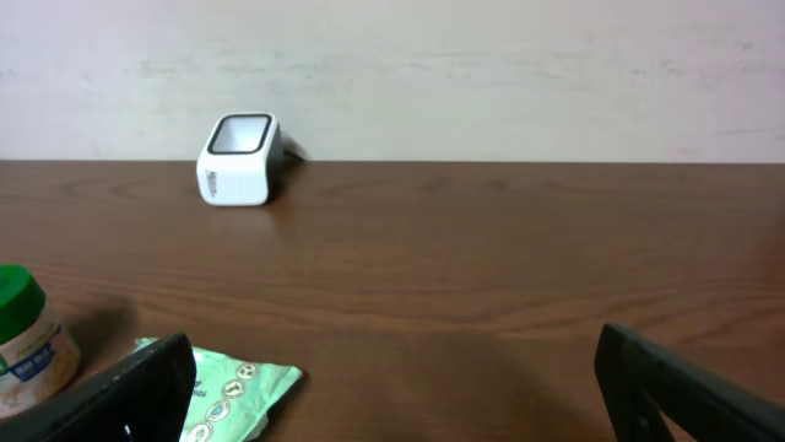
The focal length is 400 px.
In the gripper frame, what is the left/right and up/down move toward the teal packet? Correction is 96 mm left and 130 mm down.
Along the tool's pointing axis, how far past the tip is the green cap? Approximately 133 mm.
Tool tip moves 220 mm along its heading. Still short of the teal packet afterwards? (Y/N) N.
